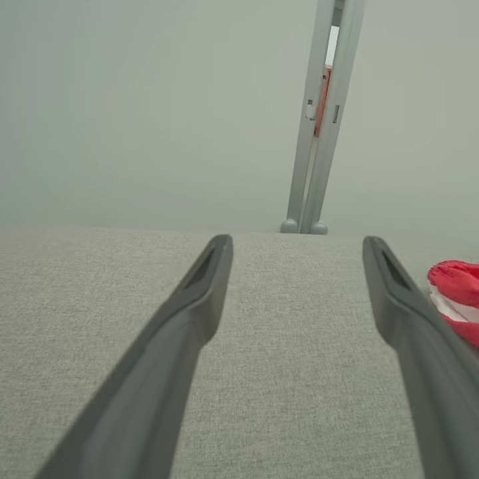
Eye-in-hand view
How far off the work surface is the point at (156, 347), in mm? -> 146 millimetres
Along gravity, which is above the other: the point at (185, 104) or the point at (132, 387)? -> the point at (132, 387)
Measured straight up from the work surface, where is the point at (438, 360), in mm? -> 147 millimetres
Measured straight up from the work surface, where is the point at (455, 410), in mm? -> 146 millimetres
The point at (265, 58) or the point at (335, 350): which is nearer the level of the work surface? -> the point at (335, 350)
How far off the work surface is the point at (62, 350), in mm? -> 0 millimetres
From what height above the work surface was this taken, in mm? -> 201 millimetres
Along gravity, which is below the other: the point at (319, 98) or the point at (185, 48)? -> the point at (319, 98)
